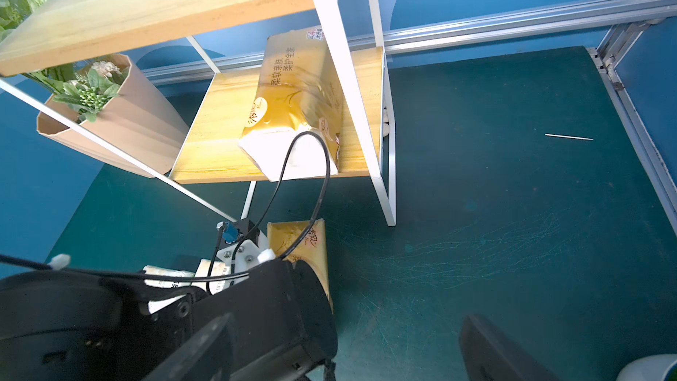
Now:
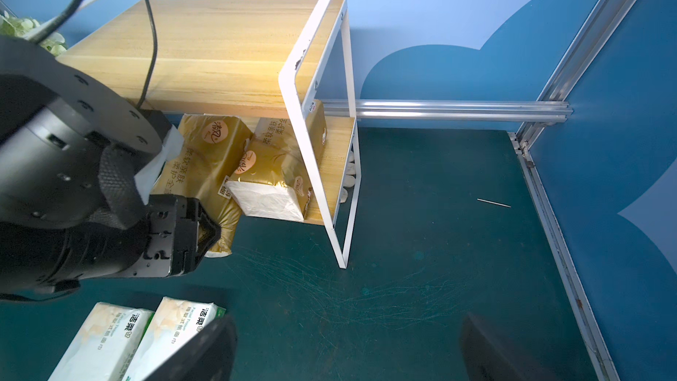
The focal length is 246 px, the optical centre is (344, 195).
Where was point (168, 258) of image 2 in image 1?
moved
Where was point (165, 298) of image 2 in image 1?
[203, 260]
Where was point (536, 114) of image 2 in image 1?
[634, 9]
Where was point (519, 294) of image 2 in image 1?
[608, 245]
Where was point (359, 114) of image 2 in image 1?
[389, 47]
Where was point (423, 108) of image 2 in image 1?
[470, 28]
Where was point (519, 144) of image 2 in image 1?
[602, 61]
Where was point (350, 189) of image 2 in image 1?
[385, 138]
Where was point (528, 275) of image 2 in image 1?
[620, 221]
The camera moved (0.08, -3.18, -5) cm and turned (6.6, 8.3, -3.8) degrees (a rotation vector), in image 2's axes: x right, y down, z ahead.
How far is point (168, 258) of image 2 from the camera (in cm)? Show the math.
Match in image 1: it moved, so can't triangulate
Depth: about 20.6 cm
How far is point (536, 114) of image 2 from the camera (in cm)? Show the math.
Match in image 1: (634, 9)
Lens distortion: small, but non-square pixels can throw off triangulation
Depth: about 53.6 cm
